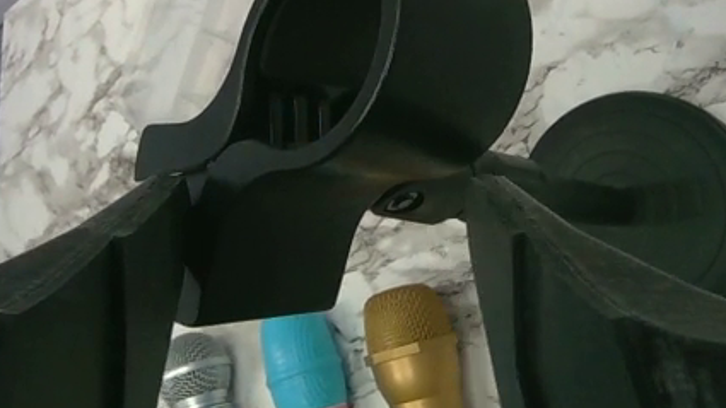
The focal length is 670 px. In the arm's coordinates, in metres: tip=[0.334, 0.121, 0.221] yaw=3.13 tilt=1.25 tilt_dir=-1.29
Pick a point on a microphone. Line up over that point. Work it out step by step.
Microphone: pixel (200, 366)
Where the gripper would land: (330, 194)
Offset right in the image ≈ -0.284 m
Offset up in the image ≈ -0.066 m
Image right, in the arm's axes = (cos(yaw), sin(yaw)) = (cos(3.13), sin(3.13)) = (-1.000, 0.012)
Image up, in the arm's axes = (-sin(yaw), cos(yaw)) = (-0.012, -1.000)
Move = offset right · image right + offset up · image up = -0.284 · (-1.000, 0.012) + (-0.066) · (-0.012, -1.000) = (0.285, 0.063) m
Goal = tip + move = (0.334, 0.121) + (0.285, 0.063) = (0.619, 0.184) m
Distance to move = √(0.285² + 0.063²) = 0.292 m
Lined up before the move (within 0.02 m)? 0.292 ≥ 0.02, so no
